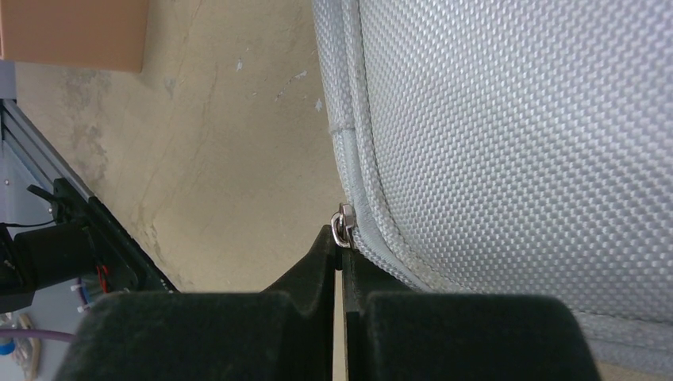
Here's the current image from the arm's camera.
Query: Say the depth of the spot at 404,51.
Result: 9.7 cm
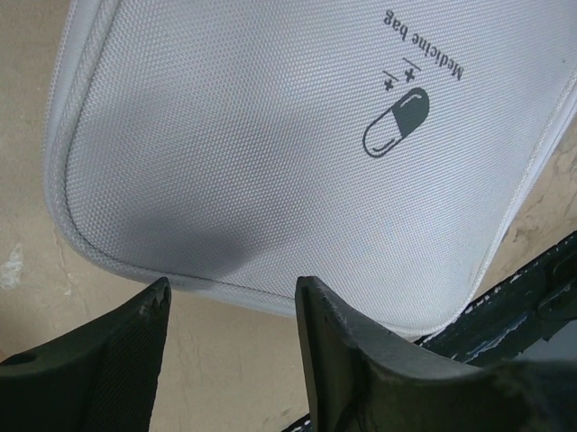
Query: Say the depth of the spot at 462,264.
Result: 23.5 cm
